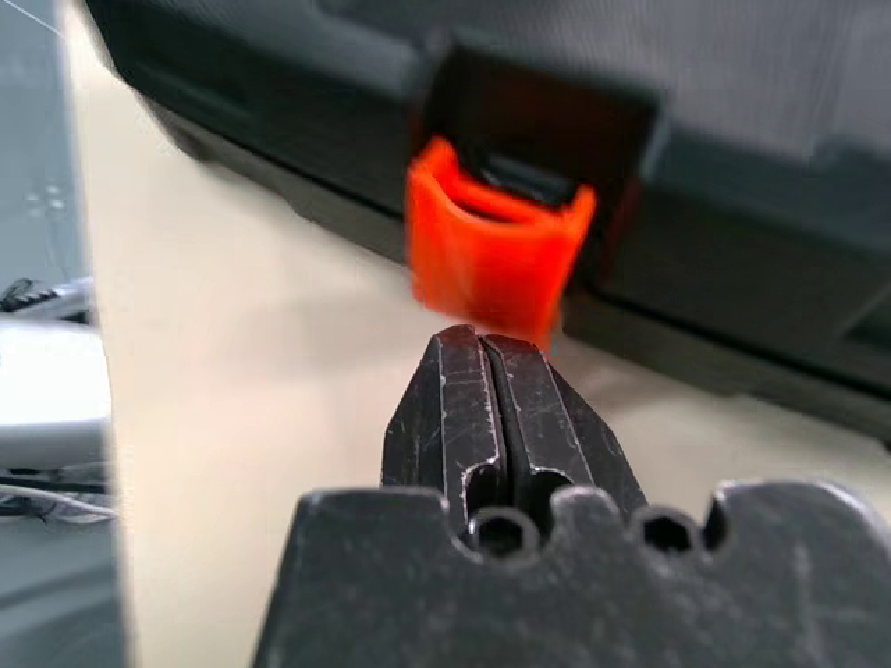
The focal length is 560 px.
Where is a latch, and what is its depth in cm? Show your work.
Pixel: (494, 251)
Edge pixels: (406, 214), (572, 270)
Apparent size = sqrt((572 - 406)**2 + (270 - 214)**2) = 175 px
Real size ~ 3.1 cm
Distance = focal length * real size / apparent size = 560 * 3.1 / 175 = 9.9 cm
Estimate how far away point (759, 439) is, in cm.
11.9
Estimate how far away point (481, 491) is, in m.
0.063
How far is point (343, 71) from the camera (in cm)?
9.4
